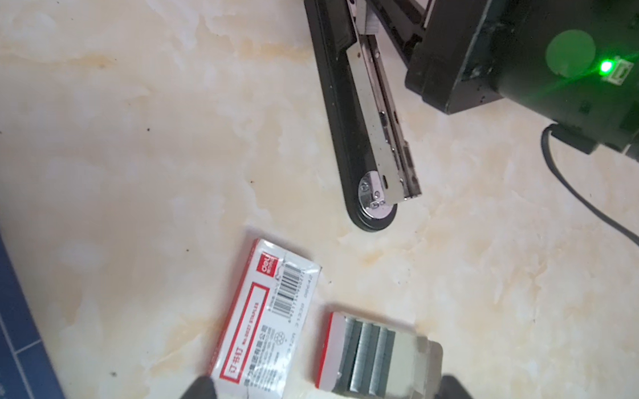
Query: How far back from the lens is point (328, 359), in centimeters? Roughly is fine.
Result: about 21 centimeters
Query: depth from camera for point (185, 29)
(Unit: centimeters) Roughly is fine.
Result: about 20 centimeters
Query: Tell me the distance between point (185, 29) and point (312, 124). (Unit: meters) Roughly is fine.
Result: about 0.09 meters
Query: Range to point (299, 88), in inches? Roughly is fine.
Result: about 9 inches
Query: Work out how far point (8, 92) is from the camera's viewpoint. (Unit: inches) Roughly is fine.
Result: about 6 inches
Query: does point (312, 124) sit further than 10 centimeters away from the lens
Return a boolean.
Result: true
